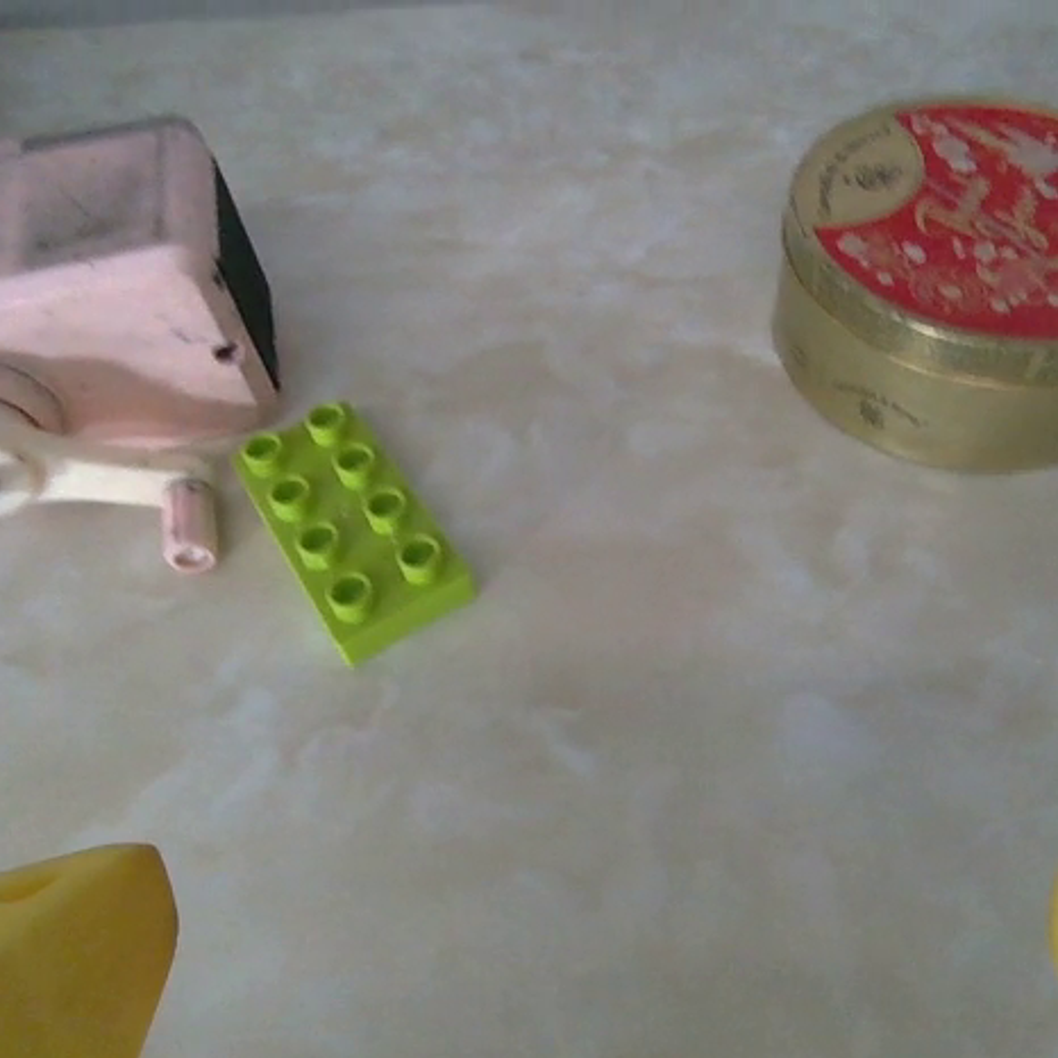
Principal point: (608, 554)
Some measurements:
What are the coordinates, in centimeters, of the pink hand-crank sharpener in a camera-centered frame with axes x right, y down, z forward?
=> [-10.9, -5.3, 18.0]
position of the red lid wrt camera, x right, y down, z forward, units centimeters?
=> [8.3, -6.0, 19.3]
